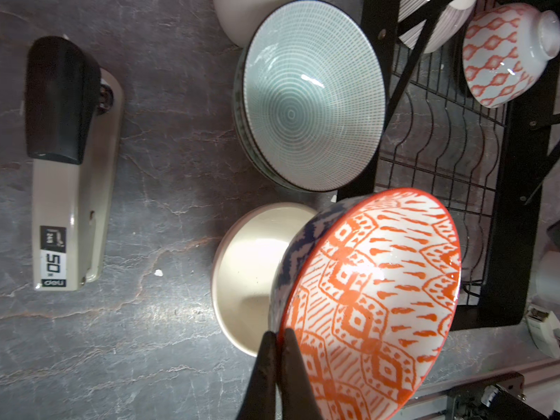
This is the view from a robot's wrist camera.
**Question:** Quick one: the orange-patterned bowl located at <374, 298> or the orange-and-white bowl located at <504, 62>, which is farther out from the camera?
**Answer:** Farther: the orange-and-white bowl

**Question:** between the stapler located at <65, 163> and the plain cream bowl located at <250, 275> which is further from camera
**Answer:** The plain cream bowl is further.

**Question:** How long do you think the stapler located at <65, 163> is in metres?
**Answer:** close to 0.143m

